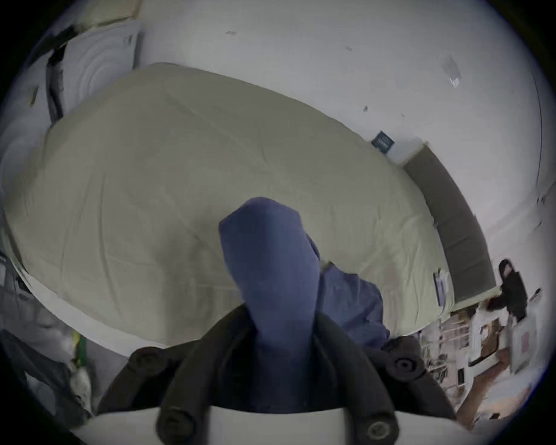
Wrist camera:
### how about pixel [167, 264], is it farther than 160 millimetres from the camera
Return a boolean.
true

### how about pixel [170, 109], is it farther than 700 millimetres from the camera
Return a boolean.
false

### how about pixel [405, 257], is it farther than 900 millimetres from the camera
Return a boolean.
false

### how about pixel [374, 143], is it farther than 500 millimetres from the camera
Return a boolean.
true

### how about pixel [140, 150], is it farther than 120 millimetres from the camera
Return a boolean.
true

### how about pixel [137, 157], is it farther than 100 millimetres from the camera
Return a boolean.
true

